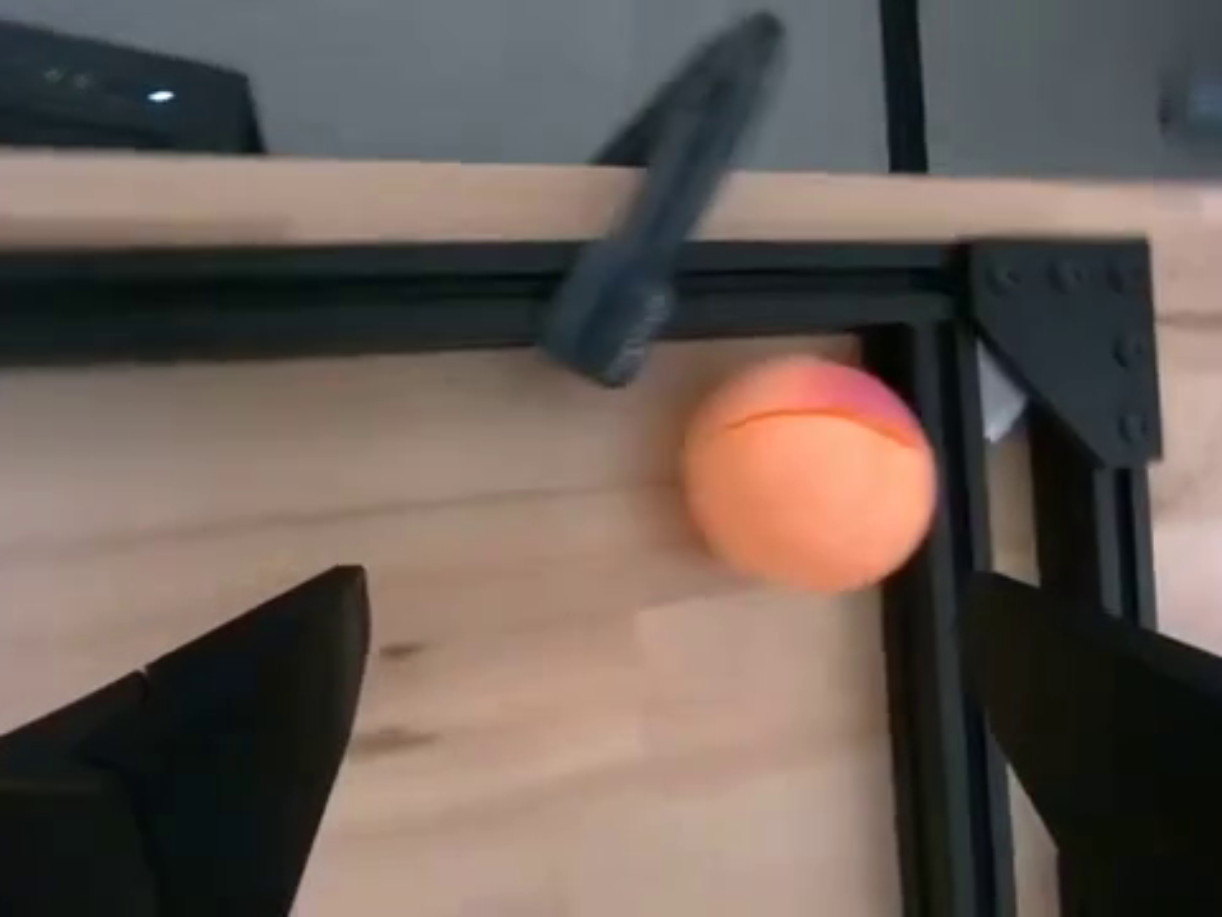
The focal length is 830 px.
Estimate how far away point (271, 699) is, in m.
0.078
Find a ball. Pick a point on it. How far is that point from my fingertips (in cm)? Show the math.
Where the fingertips would meet: pixel (655, 607), depth ≈ 10.9 cm
Ball: pixel (813, 485), depth ≈ 16.5 cm
Forward = object depth − fingertip depth = 16.5 − 10.9 = 5.6 cm
Right of the fingertips ≈ 3.7 cm
Down from the fingertips ≈ -1.5 cm
Total distance = √(forward² + right² + down²) = √(5.6² + 3.7² + (-1.5)²) = 6.9 cm
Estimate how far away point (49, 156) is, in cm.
16.1
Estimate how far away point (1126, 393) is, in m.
0.215
